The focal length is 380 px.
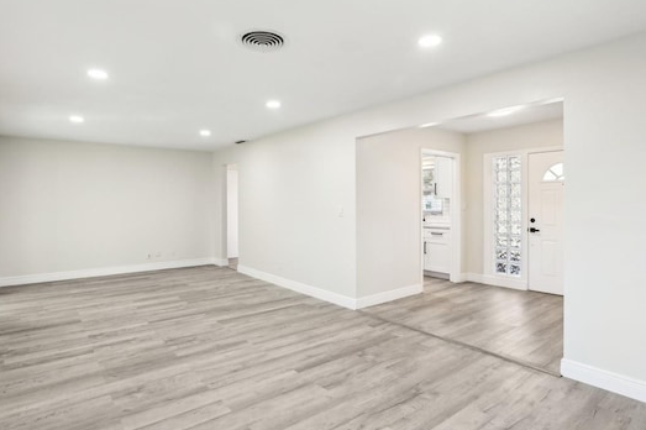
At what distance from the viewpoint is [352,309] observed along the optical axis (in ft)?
15.9

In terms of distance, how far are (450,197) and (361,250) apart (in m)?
2.58

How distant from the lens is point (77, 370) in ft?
10.2

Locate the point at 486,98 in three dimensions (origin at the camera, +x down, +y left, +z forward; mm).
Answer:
(-1051, -1462, 3411)

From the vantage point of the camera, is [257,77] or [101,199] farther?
[101,199]

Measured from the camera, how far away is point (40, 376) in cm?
298

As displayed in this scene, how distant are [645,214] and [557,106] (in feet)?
8.36

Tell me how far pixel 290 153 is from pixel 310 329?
2861 millimetres

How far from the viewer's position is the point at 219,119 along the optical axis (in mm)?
5142

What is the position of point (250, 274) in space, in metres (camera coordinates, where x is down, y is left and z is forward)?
(1.12, 1.37, 7.06)

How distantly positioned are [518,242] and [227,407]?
5.17m

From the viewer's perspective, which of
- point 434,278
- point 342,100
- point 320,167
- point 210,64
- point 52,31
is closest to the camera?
point 52,31

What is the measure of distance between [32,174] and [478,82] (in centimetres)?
718

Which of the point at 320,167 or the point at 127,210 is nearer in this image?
the point at 320,167

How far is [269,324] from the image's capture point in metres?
4.29

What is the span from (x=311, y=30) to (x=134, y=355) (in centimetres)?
314

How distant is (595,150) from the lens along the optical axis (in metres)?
2.83

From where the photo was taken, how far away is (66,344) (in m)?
3.66

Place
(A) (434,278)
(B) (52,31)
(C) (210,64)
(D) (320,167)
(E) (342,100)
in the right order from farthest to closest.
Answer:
(A) (434,278), (D) (320,167), (E) (342,100), (C) (210,64), (B) (52,31)

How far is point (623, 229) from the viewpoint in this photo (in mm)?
2724

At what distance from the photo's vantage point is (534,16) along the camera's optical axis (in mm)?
2385

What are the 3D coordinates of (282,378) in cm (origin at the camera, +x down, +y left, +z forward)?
(128, 32, 297)

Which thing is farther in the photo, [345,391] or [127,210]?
[127,210]
